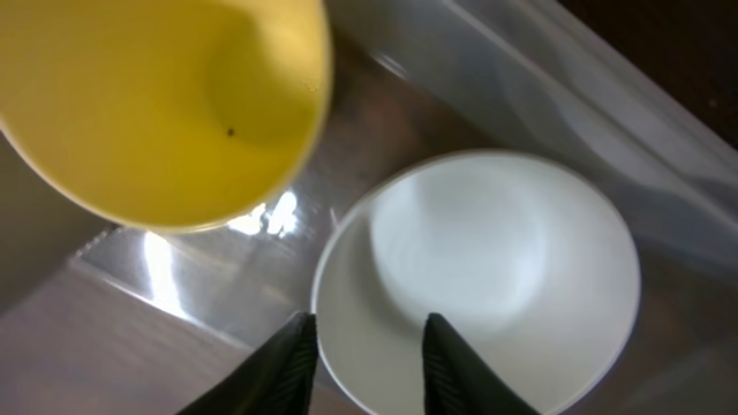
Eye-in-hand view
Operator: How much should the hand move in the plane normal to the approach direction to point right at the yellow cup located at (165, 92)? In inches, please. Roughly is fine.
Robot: The gripper should go 3 inches left and 2 inches up.
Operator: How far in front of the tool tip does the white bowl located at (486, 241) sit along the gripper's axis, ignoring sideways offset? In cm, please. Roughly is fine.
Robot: Still 9 centimeters.
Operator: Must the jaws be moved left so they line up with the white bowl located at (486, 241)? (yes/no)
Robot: no
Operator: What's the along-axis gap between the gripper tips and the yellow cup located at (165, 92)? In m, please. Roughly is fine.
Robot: I'd say 0.07 meters.
